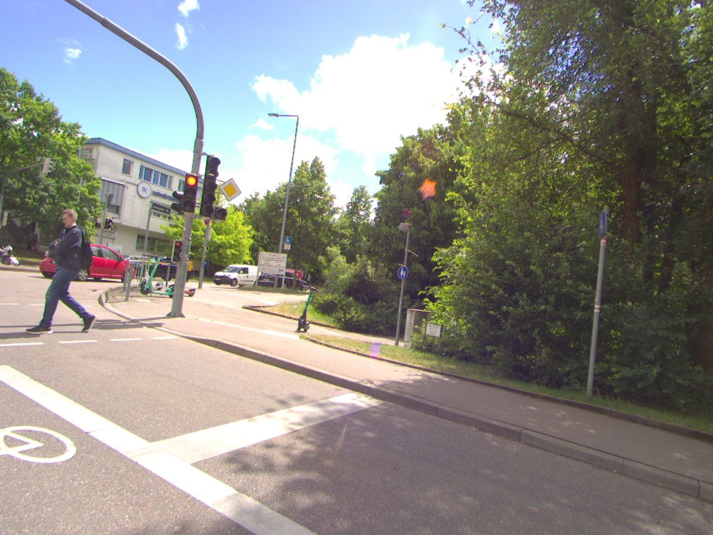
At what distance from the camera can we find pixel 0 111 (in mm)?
33851

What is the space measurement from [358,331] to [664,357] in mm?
13283

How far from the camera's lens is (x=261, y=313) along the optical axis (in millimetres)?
16738

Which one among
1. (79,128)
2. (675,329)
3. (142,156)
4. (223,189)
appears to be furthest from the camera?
(142,156)

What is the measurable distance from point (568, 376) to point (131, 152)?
43885 mm

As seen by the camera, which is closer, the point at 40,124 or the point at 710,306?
the point at 710,306

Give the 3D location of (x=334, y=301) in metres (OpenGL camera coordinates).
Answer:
(-0.98, -1.48, -19.87)

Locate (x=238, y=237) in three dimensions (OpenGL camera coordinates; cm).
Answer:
(-1208, 294, -4614)

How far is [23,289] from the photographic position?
1291 centimetres

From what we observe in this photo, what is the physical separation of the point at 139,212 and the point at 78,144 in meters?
9.93

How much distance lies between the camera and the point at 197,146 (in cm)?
1034

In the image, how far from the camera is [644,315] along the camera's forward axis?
271 inches

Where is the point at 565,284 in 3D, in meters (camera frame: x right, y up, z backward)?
(3.73, -0.29, -7.63)

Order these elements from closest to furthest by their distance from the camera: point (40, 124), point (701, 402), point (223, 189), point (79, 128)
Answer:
point (701, 402), point (223, 189), point (40, 124), point (79, 128)

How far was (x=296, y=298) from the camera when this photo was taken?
72.5ft

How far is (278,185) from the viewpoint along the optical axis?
28.2 meters

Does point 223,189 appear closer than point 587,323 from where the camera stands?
No

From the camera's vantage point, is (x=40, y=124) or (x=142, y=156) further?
(x=142, y=156)

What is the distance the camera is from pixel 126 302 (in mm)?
11698

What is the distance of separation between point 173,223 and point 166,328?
41.7 meters

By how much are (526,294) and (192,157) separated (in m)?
7.77

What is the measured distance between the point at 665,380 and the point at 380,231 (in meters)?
19.2

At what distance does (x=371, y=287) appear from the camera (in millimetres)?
20957
